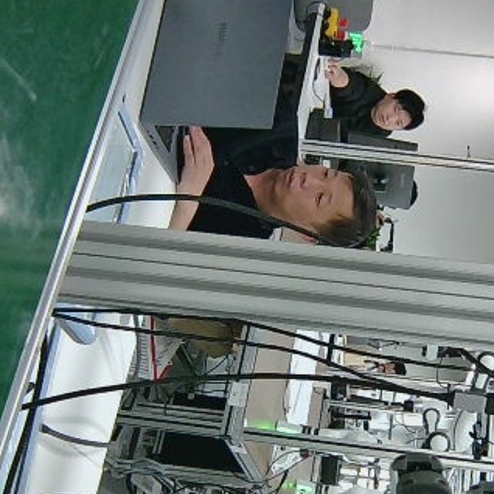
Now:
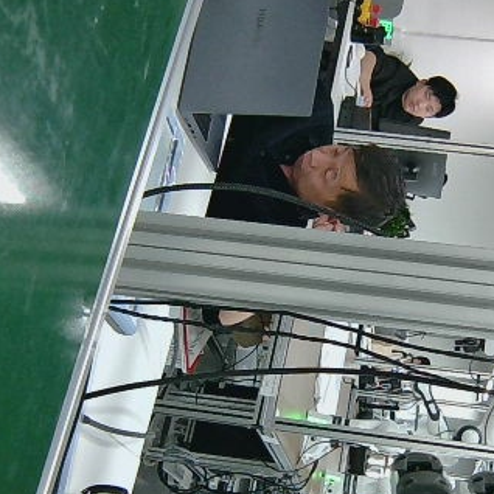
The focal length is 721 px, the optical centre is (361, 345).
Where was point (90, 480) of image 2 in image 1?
[50, 490]
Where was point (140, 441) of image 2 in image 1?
[102, 451]
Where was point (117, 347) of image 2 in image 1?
[77, 356]
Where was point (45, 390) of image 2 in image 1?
out of view
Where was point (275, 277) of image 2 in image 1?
[224, 285]
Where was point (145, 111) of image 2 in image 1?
[89, 124]
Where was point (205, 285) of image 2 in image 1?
[155, 293]
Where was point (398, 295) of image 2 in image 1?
[343, 303]
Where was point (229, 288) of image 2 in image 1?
[178, 296]
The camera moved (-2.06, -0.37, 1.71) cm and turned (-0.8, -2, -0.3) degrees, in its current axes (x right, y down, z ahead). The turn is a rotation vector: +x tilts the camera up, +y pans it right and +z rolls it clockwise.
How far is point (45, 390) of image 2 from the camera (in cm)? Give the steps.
Same point in image 1: out of view, so can't triangulate
Depth ≈ 32.0 cm
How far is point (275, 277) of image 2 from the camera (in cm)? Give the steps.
Same point in image 1: (224, 285)
Lens distortion: small
With the camera's turn undone = (224, 285) rotated by (0.8, 2, 0.3) degrees = (250, 275)
Shift in x = 250 - 275 = -25 px
Pixels from centre = 250 - 361 = -111 px
Depth = (focal length · move right - pixels from centre · move ahead) / shift = (721 · (-2.06) - (-111) · 1.71) / (-25) = (-1485.26 - (-189.81)) / (-25) = -1295.45 / (-25) = 51.8 cm
